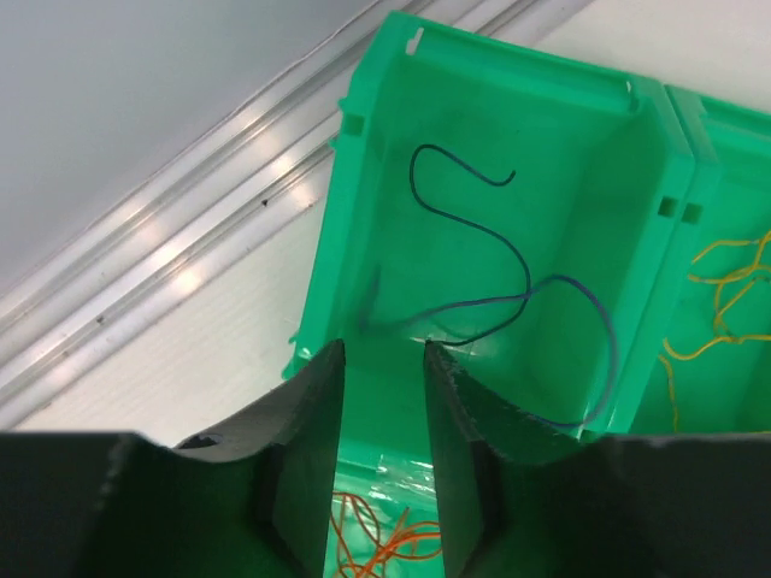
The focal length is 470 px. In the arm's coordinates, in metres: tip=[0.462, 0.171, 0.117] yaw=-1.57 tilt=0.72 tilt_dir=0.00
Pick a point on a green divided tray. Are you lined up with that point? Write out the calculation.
Green divided tray: at (724, 385)
Spot straight below the gripper: (384, 298)
Offset right in the image ~ 0.180 m
Offset up in the image ~ -0.045 m
Image right, in the arm's axes = (cos(yaw), sin(yaw)) = (cos(-1.57), sin(-1.57)) = (0.001, -1.000)
Image up, in the arm's axes = (-sin(yaw), cos(yaw)) = (1.000, 0.001)
Move = offset right * image right + offset up * image up = 0.180 * (0.001, -1.000) + (-0.045) * (1.000, 0.001) = (-0.045, -0.180) m
Goal = tip + move = (0.462, 0.171) + (-0.045, -0.180) = (0.417, -0.009) m
Length of the move = sqrt((-0.045)**2 + (-0.180)**2) = 0.186 m
Lined up (within 0.02 m)? 0.186 >= 0.02, so no
